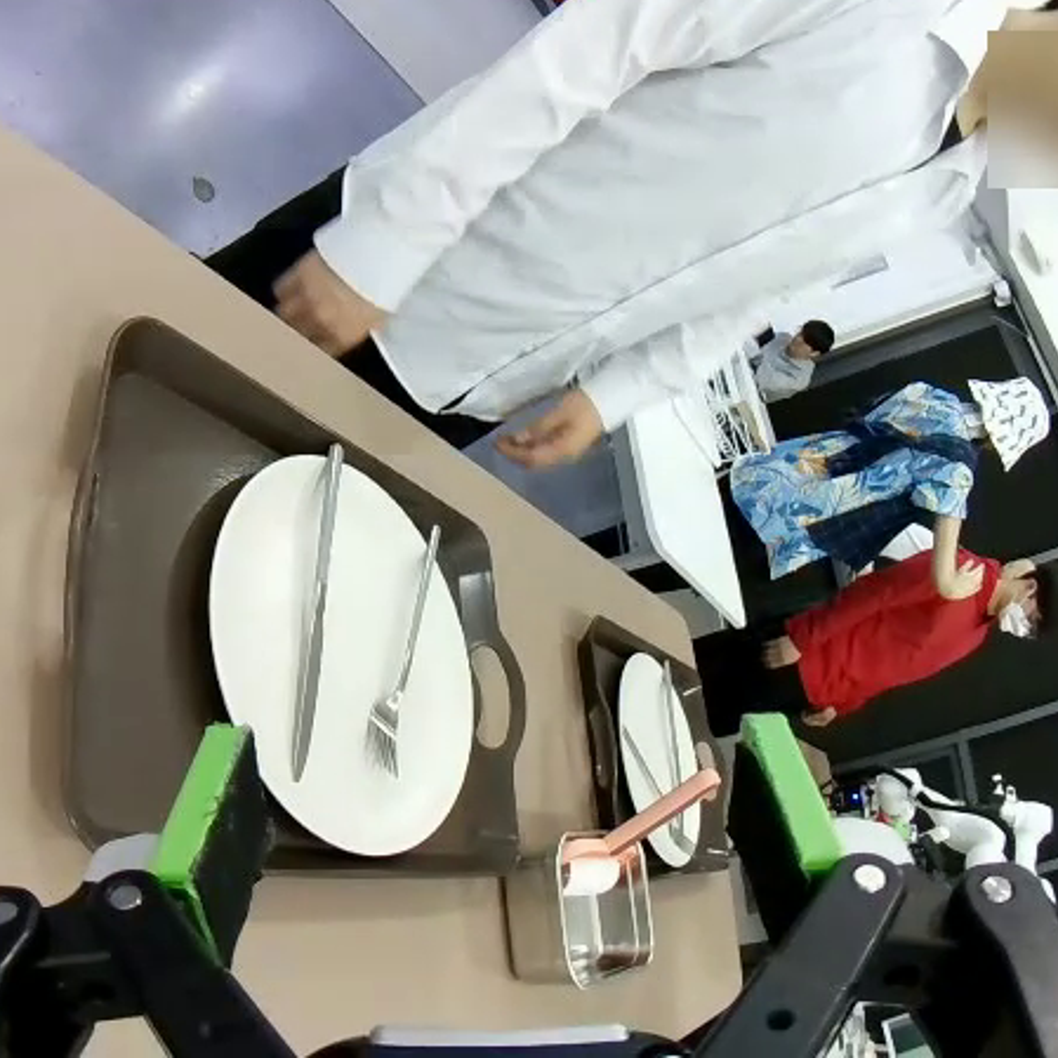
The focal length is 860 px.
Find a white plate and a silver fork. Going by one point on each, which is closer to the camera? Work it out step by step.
White plate: at (371, 811), depth ≈ 49.0 cm
Silver fork: at (385, 715), depth ≈ 54.4 cm
Compare the depths: 49.0 < 54.4
Closer to the camera: white plate
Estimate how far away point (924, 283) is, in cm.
442.3
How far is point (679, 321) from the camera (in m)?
0.789
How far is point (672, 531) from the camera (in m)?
1.461
